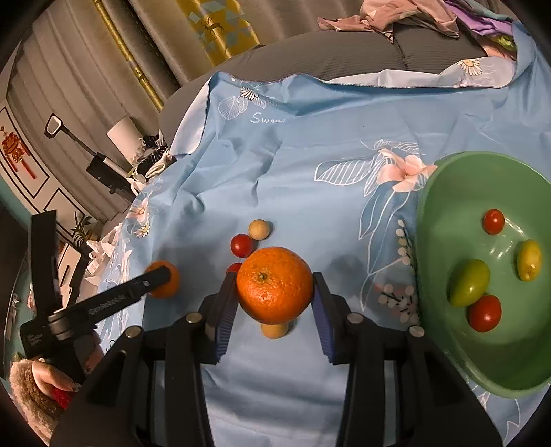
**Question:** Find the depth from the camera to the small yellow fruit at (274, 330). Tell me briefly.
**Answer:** Approximately 170 mm.

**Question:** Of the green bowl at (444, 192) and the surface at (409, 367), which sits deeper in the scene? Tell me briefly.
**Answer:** It would be the green bowl at (444, 192).

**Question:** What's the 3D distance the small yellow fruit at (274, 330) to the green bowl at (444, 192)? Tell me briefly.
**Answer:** About 194 mm.

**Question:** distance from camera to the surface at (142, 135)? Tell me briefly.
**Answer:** The camera is 1034 mm from the surface at (142, 135).

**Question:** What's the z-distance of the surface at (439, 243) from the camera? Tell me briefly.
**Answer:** About 155 mm.

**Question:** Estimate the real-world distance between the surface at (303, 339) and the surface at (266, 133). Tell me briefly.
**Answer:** Just about 393 mm.

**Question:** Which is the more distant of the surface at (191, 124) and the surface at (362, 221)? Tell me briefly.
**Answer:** I'd go with the surface at (191, 124).

